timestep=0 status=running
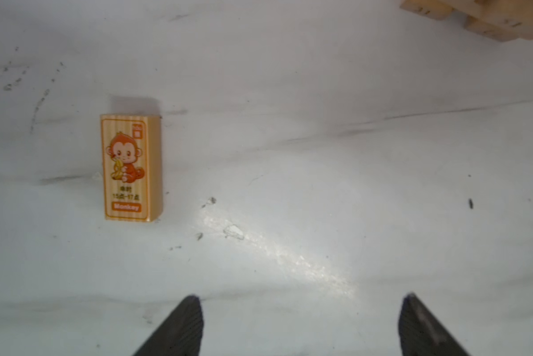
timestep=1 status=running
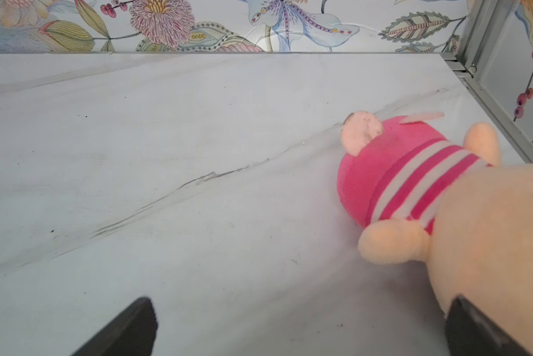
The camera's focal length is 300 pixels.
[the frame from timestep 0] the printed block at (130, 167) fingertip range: 13.2cm
